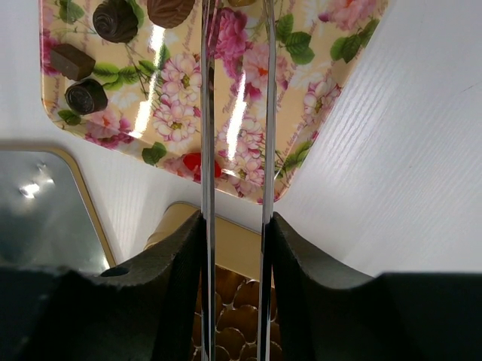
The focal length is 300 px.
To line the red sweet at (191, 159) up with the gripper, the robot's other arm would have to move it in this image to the right.
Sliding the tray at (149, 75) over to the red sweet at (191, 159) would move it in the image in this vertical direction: down.
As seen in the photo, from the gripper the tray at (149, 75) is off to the left.
